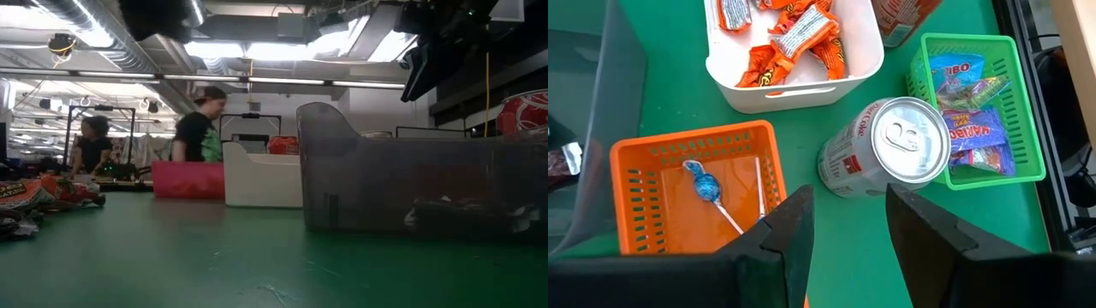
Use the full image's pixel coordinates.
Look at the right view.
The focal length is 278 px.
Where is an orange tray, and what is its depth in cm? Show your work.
Location: (633, 167)
Edge pixels: (614, 203), (782, 179)
Size in pixels = √((782 - 614)² + (203 - 179)²) = 170 px
Physical size ≈ 11.3 cm
Distance from the camera = focal length × physical size / size in pixels = 278 × 11.3 / 170 = 18.5 cm
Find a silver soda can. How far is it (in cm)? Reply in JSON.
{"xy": [887, 158], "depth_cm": 16.2}
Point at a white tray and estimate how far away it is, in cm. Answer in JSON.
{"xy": [805, 75], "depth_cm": 28.5}
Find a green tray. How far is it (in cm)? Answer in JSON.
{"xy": [1015, 111], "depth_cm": 28.9}
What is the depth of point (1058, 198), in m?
0.320
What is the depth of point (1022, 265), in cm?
4.2
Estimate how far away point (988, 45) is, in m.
0.291
